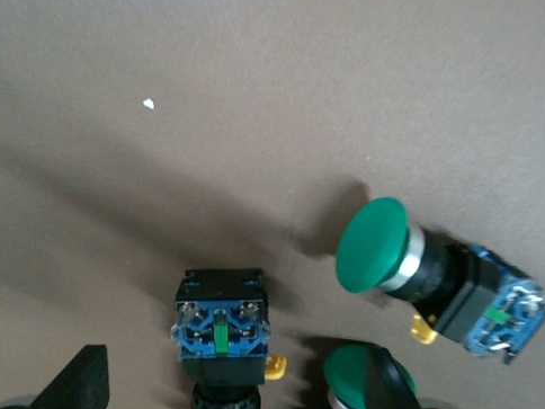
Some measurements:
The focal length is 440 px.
What's the distance to the spot at pixel (539, 345) from the camera position?
Answer: 20.4 cm
In this picture, how far from the camera is the spot at pixel (449, 293)?
Answer: 16.3 cm
the depth at the spot at pixel (163, 213)?
Answer: 17.6 cm
Let me know the depth of the spot at pixel (346, 193).
Answer: 17.8 cm
Find the depth of the spot at pixel (37, 30).
Answer: 15.5 cm
What depth does the camera see the spot at pixel (197, 205) at?
Answer: 17.6 cm
depth of the spot at pixel (462, 125)
Answer: 17.3 cm
